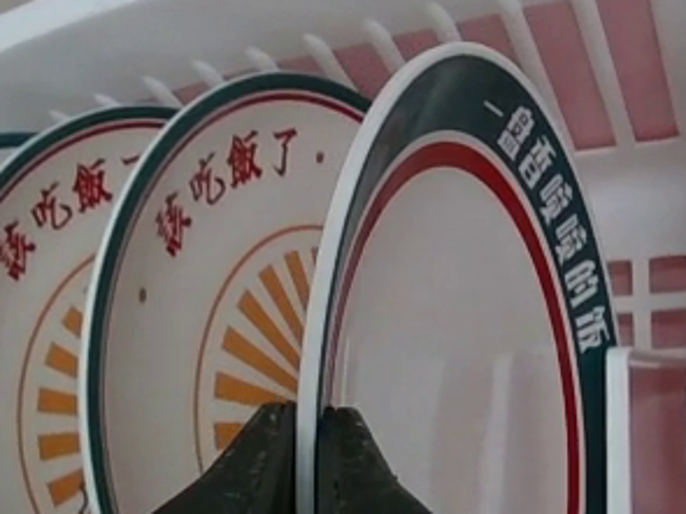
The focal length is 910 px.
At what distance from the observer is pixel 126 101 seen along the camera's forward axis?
12.29 inches

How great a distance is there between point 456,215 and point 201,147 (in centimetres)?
6.2

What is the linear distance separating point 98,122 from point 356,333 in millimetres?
112

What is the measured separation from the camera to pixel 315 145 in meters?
0.25

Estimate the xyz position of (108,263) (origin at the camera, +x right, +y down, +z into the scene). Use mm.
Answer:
(-47, 2, 184)

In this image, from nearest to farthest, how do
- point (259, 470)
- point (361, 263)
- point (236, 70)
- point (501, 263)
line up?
point (259, 470) → point (361, 263) → point (501, 263) → point (236, 70)

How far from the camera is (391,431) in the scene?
18.8 centimetres

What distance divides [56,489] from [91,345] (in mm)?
69

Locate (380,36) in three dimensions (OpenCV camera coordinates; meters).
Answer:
(0.011, -0.065, 0.275)

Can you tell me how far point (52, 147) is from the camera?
23.8 centimetres

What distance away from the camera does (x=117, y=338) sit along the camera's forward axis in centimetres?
18.6

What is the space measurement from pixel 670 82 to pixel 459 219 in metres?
0.11

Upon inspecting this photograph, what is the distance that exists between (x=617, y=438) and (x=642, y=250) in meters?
0.09

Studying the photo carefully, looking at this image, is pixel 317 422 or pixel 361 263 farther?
pixel 361 263

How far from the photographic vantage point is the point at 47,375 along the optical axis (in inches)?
9.09

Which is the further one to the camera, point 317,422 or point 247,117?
point 247,117

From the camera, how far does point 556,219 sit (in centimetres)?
24.4

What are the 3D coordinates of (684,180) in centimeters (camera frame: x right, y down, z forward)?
(11.6, -2.6, 31.0)

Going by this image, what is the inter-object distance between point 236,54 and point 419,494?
157 millimetres

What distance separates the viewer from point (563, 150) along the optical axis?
0.25 metres

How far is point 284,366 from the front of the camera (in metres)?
0.23

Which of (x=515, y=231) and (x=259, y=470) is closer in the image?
(x=259, y=470)

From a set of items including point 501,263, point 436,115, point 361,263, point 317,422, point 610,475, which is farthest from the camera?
point 610,475
